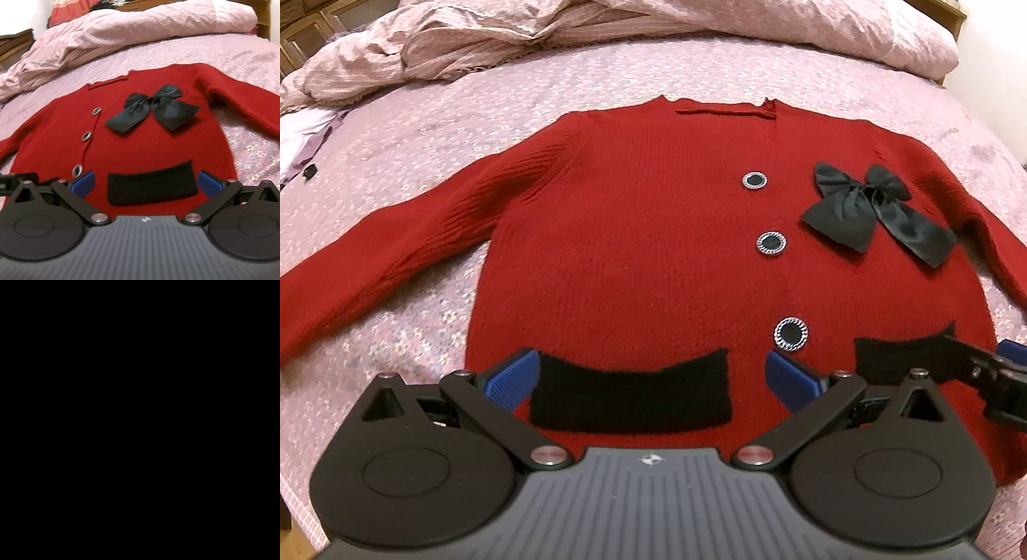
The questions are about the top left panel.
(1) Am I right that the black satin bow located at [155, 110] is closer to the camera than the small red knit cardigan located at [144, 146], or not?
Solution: Nope
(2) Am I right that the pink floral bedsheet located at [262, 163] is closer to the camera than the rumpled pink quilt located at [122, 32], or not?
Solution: Yep
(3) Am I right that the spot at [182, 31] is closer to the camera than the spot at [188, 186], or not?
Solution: Nope
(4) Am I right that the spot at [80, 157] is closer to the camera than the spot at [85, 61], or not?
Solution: Yep
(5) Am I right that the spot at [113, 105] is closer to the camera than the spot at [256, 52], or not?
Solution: Yep
